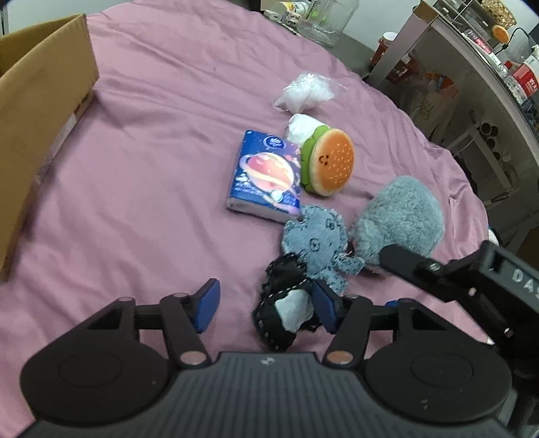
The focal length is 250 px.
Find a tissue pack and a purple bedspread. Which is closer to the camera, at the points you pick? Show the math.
Tissue pack: at (264, 189), depth ≈ 17.6 cm
Purple bedspread: at (130, 215), depth ≈ 15.3 cm
Compare the depths: 15.3 < 17.6
Closer: purple bedspread
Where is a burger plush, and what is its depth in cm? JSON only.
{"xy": [328, 151], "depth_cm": 19.4}
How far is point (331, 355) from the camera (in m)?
0.061
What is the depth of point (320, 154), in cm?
19.3
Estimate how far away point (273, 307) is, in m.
0.150
